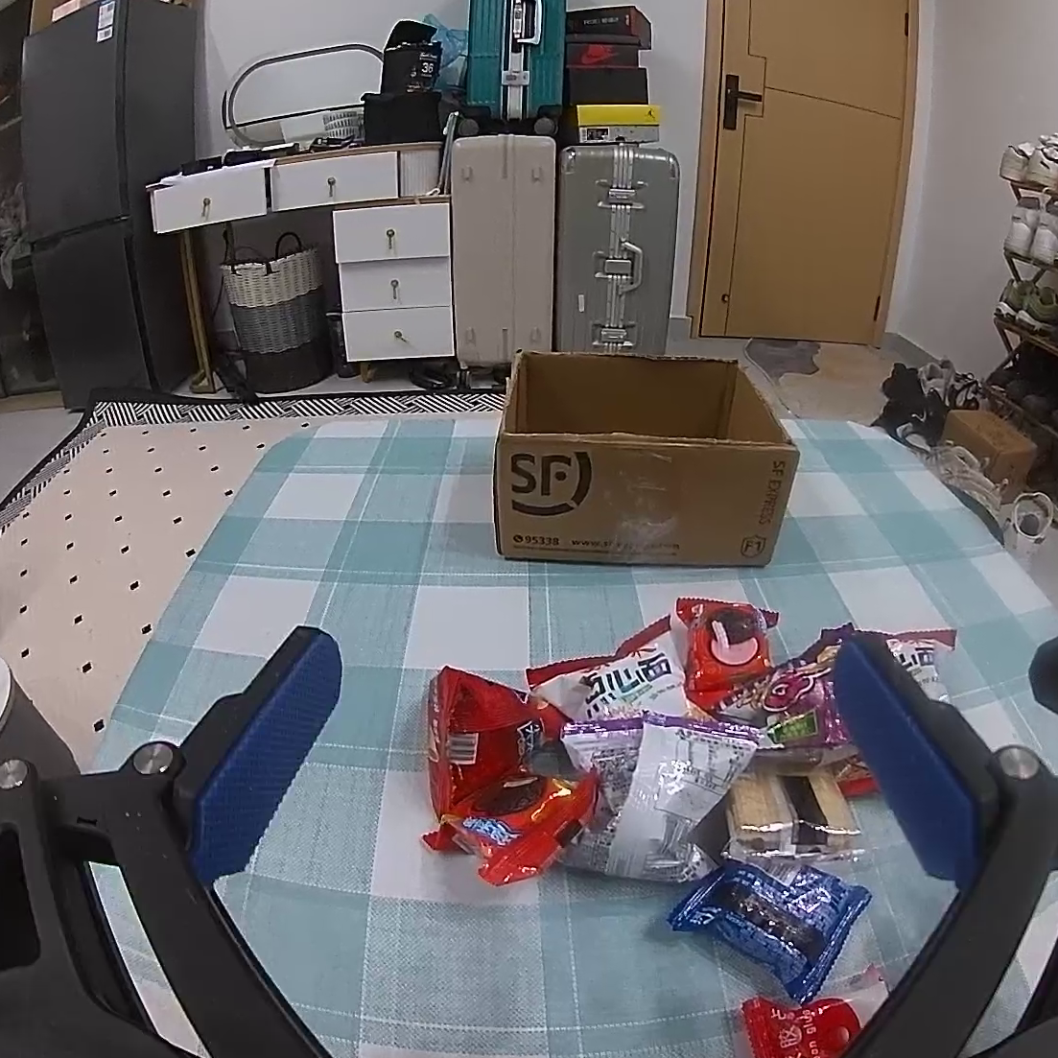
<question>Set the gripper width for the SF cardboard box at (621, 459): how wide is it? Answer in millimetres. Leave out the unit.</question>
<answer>236</answer>
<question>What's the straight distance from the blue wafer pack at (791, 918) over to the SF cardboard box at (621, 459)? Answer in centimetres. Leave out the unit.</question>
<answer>33.7</answer>
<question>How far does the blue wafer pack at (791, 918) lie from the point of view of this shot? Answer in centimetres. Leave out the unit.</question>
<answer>20.6</answer>
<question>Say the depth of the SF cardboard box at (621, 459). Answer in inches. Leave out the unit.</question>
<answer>17.8</answer>
